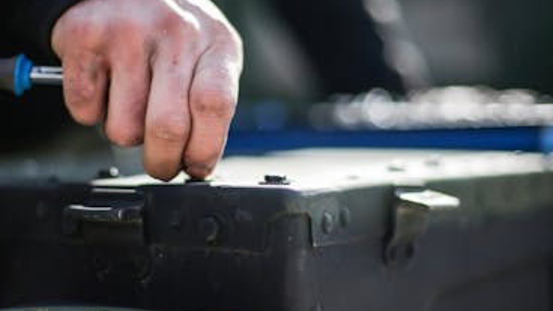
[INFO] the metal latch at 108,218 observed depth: 92 centimeters
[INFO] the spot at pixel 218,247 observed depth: 91 centimeters
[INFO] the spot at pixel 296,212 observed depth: 88 centimeters
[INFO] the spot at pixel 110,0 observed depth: 99 centimeters
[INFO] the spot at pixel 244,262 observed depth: 90 centimeters
